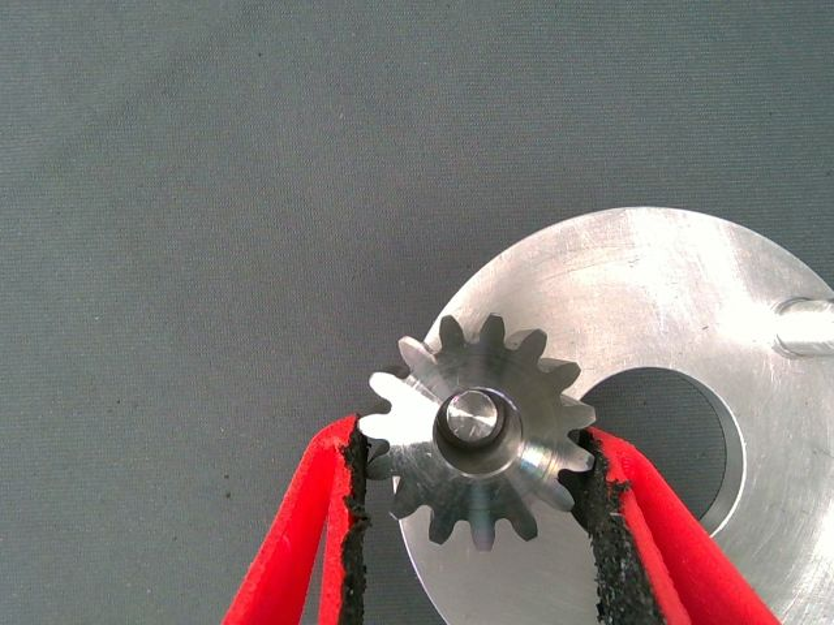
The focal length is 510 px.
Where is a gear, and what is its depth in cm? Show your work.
Position in the image: (497, 387)
Endpoints: (476, 337), (476, 548)
Size in the image = 548 - 337 = 211 px
Real size: about 3.5 cm
Depth = focal length * real size / size in the image = 510 * 3.5 / 211 = 8.5 cm
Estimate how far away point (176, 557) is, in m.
0.135
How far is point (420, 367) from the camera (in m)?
0.087
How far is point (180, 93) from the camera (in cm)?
13.9
